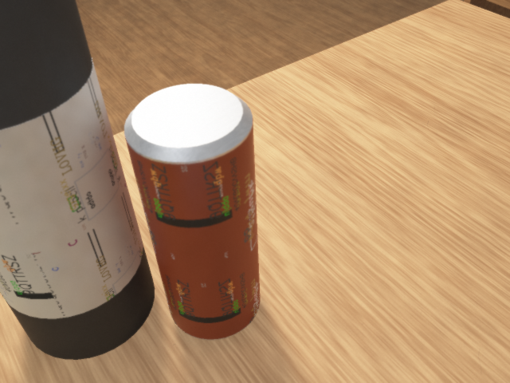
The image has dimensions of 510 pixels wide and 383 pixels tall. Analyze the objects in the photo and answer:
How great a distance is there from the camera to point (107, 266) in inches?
9.43

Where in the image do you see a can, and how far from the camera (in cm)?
(200, 204), 20.3 cm

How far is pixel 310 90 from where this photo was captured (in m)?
0.463

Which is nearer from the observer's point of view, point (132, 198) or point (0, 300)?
point (0, 300)

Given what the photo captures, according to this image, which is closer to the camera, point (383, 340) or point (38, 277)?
point (38, 277)

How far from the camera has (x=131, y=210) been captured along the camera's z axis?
0.836ft

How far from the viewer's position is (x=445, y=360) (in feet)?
0.870

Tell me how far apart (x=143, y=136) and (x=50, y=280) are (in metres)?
0.084

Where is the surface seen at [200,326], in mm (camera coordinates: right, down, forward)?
(-29, 71, 265)

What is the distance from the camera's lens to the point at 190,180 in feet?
0.637

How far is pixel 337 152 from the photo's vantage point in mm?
396

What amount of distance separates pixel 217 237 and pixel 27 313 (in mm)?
106

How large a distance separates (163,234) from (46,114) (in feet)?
0.234

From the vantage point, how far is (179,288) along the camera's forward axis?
246mm

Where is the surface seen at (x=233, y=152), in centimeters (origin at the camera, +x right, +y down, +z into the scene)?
(-0.8, -1.5, 19.4)

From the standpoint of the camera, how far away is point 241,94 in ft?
1.515

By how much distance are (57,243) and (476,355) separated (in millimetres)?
218

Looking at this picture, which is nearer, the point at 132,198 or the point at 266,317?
the point at 266,317
